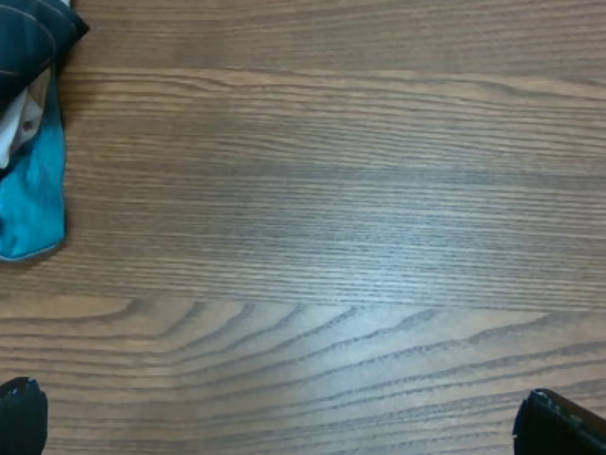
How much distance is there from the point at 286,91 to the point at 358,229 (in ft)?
0.35

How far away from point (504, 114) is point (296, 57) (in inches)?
5.81

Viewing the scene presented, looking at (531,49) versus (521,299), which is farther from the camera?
(531,49)

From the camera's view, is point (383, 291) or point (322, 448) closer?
point (322, 448)

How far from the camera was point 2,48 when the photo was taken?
24.3cm

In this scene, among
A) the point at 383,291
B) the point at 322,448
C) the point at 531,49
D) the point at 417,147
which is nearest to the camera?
the point at 322,448

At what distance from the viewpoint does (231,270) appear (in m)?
0.30

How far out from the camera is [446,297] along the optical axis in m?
0.30

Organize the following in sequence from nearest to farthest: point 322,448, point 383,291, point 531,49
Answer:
1. point 322,448
2. point 383,291
3. point 531,49

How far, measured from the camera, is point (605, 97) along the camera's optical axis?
34.7 centimetres

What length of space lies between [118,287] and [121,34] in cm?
18.2

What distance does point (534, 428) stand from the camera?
0.09 metres

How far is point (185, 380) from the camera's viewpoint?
285 mm

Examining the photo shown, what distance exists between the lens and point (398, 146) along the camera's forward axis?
33.2cm

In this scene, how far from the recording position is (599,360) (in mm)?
297

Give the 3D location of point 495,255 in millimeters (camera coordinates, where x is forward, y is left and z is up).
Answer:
(313, -119, -17)

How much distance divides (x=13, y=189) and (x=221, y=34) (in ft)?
0.57

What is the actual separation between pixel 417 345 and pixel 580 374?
0.317 feet

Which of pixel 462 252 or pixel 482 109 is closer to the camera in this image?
pixel 462 252

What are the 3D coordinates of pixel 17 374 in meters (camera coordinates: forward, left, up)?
(0.283, 0.167, -0.086)

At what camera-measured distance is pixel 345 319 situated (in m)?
0.30

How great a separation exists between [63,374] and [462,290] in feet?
0.80

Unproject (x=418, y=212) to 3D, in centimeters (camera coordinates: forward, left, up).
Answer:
(31.9, -7.3, 1.0)
